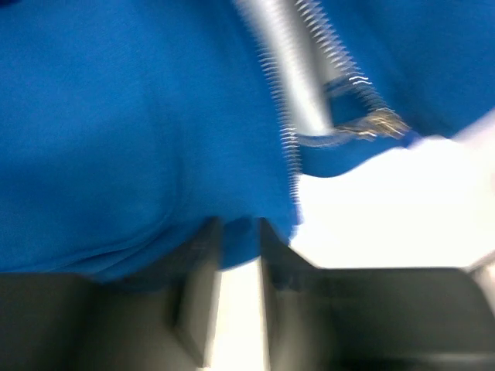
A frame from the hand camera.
[request] Determine whether the gripper is lined up with the zipper teeth near (317, 21) to a tolerance of 4.4 cm. (yes/no)
[reply] No.
[request] Tell me how much farther the gripper must advance to line up with the zipper teeth near (317, 21). Give it in cm.
[reply] Approx. 4.3 cm.
